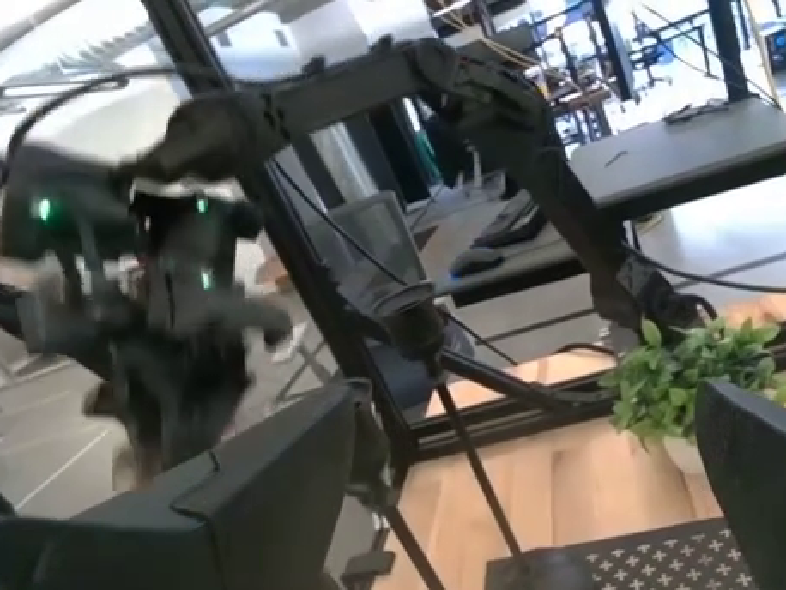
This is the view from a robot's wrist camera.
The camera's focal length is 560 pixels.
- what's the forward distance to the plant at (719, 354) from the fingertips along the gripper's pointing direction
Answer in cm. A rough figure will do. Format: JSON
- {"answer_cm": 35}
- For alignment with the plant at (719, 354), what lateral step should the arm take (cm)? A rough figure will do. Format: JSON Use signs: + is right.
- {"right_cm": 20}
